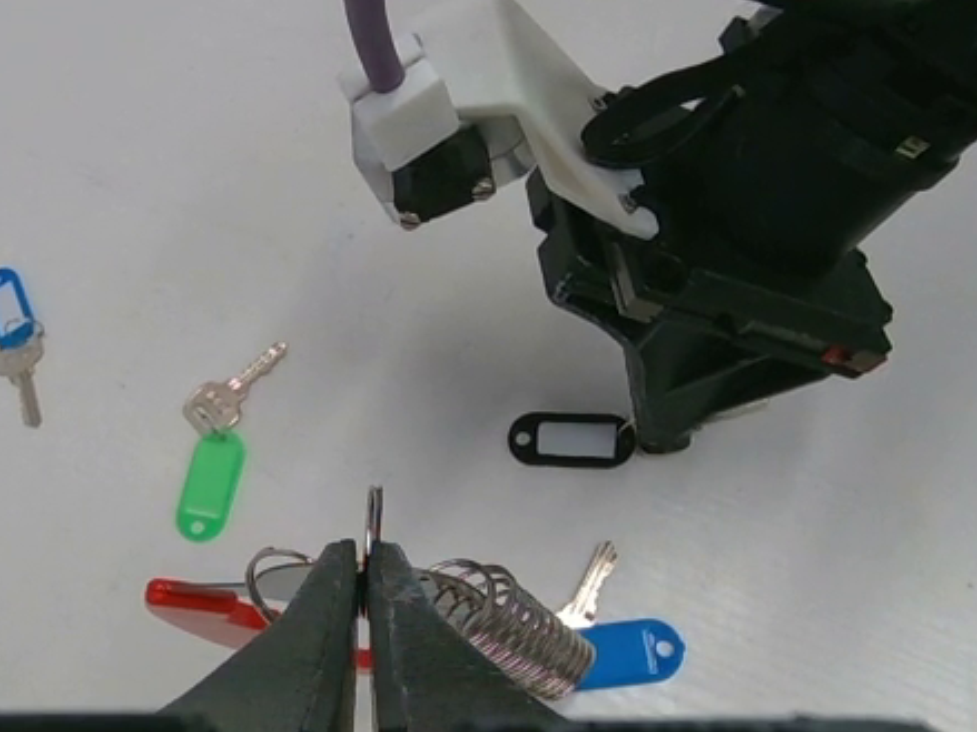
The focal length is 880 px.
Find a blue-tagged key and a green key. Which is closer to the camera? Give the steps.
Blue-tagged key: at (637, 653), depth ≈ 30.5 cm
Green key: at (216, 468), depth ≈ 36.4 cm
Compare the depths: 30.5 < 36.4
Closer: blue-tagged key
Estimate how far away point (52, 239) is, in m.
0.433
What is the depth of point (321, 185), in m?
0.413
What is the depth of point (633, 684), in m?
0.304
